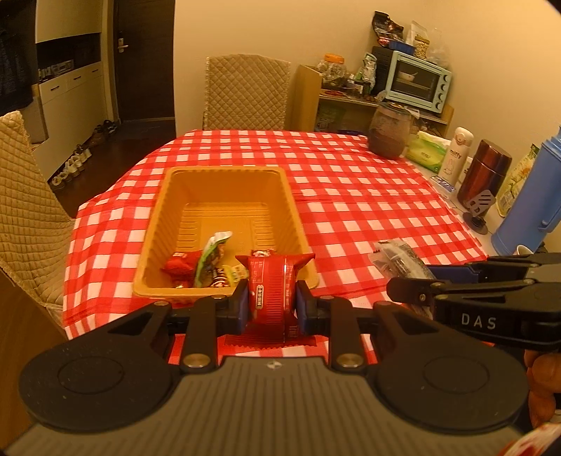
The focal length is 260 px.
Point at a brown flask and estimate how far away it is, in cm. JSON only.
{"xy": [484, 168], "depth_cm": 51.6}
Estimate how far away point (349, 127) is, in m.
1.60
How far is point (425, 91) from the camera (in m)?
1.23
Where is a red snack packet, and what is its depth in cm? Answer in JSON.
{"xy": [272, 286], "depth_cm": 13.7}
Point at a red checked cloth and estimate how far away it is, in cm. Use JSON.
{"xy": [351, 196], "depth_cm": 54.9}
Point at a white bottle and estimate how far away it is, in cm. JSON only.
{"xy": [458, 154], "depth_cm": 60.1}
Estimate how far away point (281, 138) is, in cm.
75.5
